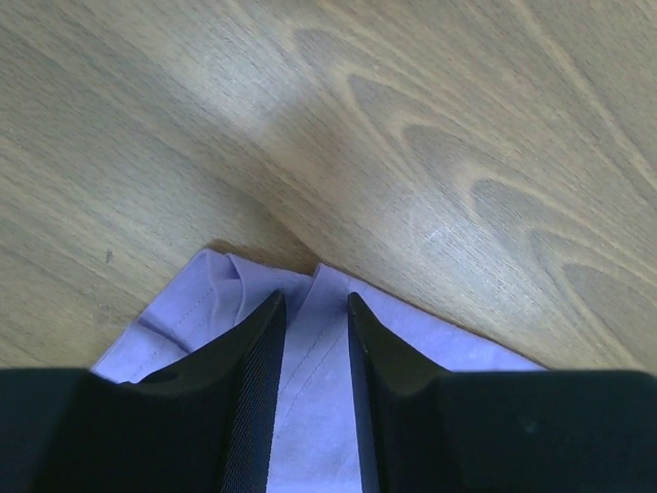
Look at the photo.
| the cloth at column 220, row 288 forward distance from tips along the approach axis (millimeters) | 5 |
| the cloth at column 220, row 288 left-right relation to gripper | left |
